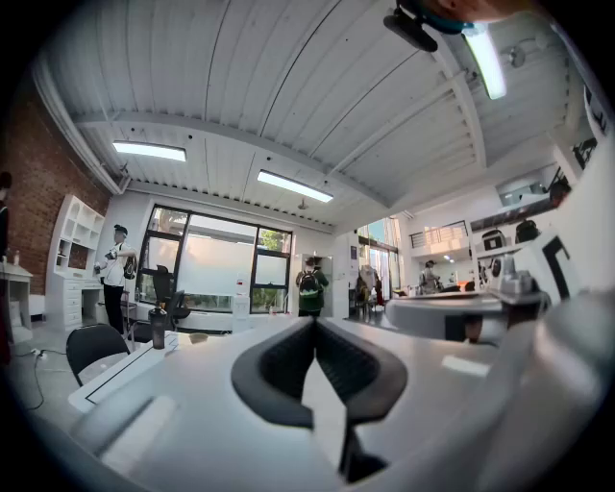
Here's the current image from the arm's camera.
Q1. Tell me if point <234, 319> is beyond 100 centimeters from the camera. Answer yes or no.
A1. Yes

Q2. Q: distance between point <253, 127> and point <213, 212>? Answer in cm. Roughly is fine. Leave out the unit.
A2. 234

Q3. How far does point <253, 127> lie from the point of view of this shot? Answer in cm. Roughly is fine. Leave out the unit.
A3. 140

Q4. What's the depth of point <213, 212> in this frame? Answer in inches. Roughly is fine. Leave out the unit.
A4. 117

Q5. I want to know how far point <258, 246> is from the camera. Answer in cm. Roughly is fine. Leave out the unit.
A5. 356

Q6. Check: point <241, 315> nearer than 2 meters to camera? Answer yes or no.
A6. No

